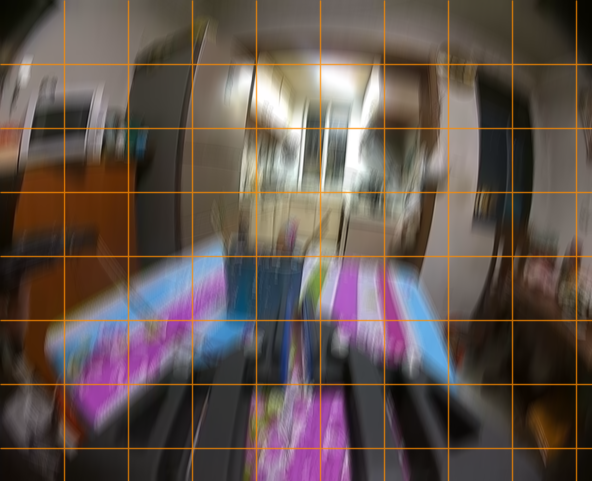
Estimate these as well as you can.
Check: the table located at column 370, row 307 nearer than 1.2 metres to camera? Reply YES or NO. YES
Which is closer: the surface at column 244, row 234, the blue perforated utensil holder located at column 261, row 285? blue perforated utensil holder located at column 261, row 285
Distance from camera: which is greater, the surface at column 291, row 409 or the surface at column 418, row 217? surface at column 418, row 217
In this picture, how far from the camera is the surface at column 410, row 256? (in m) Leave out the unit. 1.6
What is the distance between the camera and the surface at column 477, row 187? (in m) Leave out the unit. 1.3
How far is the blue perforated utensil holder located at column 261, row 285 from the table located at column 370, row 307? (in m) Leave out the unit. 0.3
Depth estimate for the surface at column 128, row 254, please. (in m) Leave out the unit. 0.9
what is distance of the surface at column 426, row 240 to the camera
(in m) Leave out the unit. 1.4
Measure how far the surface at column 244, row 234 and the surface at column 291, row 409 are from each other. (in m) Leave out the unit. 1.8
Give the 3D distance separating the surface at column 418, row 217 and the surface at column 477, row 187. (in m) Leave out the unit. 0.6
